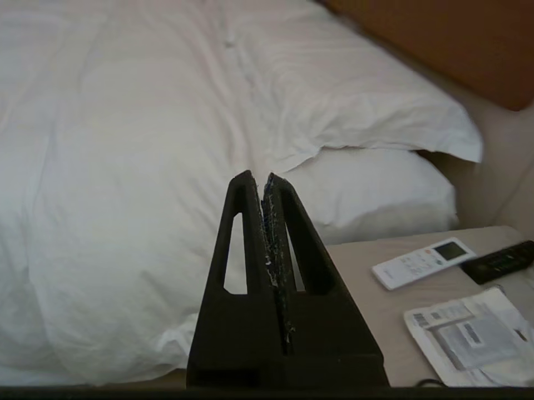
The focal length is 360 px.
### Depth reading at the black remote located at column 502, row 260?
62.6 cm

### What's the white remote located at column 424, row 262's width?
4.9 cm

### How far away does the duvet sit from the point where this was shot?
61.2 cm

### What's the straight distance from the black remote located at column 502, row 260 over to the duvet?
80.8 cm

